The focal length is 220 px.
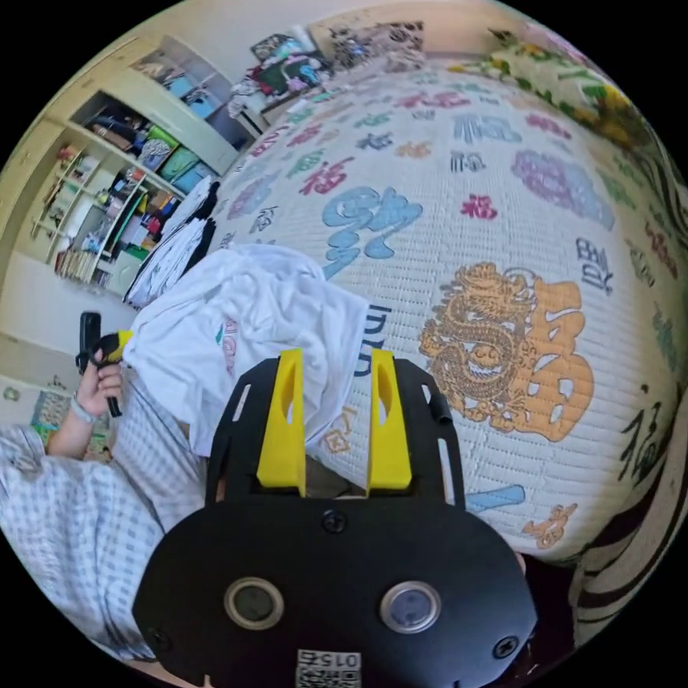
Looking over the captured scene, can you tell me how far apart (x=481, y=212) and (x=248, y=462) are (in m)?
0.35

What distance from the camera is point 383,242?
0.27m

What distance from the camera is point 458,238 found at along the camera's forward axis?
23.1cm

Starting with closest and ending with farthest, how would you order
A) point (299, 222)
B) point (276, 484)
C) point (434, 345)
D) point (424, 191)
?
point (276, 484), point (434, 345), point (424, 191), point (299, 222)

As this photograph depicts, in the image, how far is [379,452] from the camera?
0.07m

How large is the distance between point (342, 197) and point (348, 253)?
0.13 metres

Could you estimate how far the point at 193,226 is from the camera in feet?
1.69

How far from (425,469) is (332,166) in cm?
52.8

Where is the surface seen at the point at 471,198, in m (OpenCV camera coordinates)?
(0.180, -0.205, 0.234)

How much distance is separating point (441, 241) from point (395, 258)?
0.06 metres

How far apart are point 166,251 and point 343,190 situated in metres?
0.55

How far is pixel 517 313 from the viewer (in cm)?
18.5

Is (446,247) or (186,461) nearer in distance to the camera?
(446,247)

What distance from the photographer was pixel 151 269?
457 millimetres

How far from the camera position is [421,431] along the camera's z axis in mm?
72

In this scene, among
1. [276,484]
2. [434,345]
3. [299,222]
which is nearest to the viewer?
[276,484]

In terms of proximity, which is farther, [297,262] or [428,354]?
[297,262]

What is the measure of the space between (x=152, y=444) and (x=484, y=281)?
586mm

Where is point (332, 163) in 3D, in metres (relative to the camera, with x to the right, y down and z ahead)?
(-0.020, -0.396, 0.378)

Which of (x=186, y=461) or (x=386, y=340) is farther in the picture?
(x=186, y=461)

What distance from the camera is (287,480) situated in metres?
0.06

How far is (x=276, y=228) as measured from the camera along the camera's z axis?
387mm

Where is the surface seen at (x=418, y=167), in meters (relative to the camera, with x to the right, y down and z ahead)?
(0.128, -0.297, 0.282)
